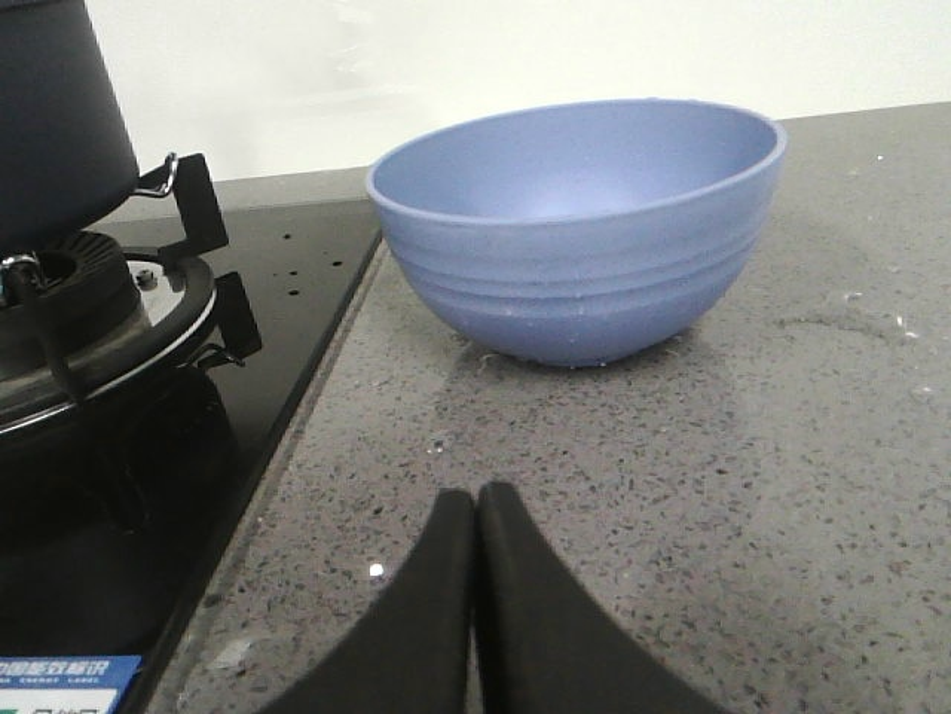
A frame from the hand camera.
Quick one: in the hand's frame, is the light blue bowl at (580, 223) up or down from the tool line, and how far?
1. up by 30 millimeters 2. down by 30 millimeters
1

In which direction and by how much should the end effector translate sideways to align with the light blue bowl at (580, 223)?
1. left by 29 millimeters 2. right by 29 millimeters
2

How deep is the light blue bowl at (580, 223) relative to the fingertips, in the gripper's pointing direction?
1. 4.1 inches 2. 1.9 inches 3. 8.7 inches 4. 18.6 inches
1

